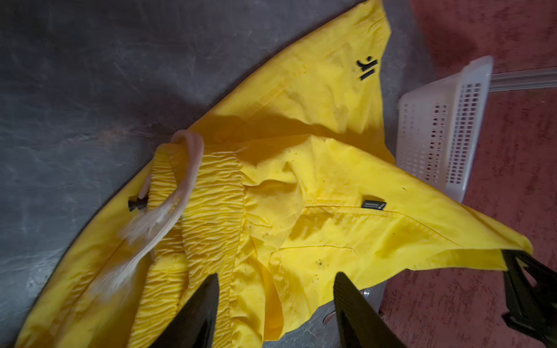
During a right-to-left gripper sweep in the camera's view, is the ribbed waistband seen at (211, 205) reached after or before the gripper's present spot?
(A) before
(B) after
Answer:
B
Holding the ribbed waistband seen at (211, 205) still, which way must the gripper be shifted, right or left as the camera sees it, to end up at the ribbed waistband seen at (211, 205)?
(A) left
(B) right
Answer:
A
